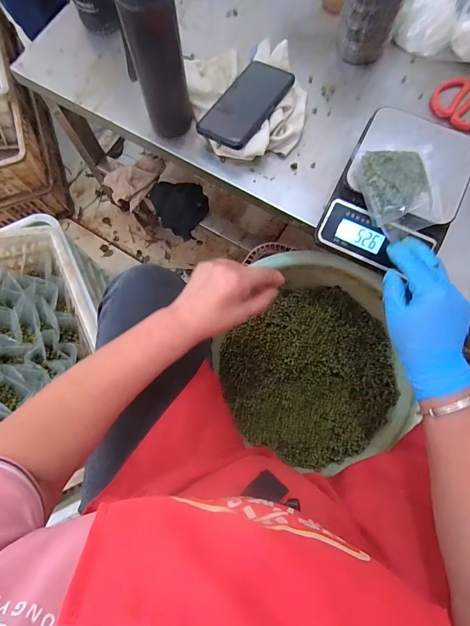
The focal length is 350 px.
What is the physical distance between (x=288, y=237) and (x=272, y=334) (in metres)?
0.42

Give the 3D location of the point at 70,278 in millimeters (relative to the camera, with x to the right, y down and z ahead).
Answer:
(-301, -64, 642)

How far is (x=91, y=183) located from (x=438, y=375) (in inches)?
39.97

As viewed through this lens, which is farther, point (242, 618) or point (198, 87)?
point (198, 87)

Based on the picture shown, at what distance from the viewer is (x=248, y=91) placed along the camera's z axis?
0.53 meters

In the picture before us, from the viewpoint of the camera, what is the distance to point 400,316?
353 millimetres

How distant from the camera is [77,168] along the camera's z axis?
1061mm

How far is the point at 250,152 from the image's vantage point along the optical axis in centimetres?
49.7

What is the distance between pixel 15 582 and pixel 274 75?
639 mm

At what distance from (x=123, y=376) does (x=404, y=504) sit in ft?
1.23

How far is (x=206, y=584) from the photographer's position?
0.19m

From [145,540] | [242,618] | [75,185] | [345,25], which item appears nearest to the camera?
[242,618]

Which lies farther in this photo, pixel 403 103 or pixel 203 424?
pixel 403 103

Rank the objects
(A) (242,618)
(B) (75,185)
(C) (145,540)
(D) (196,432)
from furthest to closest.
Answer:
(B) (75,185) > (D) (196,432) > (C) (145,540) > (A) (242,618)

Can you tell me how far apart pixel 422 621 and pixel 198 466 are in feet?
0.86

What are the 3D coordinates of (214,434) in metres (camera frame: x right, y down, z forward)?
(-0.026, 0.152, 0.440)

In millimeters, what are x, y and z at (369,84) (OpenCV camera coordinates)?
(210, -359, 549)

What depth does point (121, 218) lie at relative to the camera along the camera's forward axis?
99.5 cm

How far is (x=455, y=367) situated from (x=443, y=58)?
1.756 ft

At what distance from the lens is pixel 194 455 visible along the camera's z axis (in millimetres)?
420

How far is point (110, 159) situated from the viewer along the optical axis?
2.635 feet

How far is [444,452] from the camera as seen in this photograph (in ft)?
1.08

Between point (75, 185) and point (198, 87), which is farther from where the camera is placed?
point (75, 185)
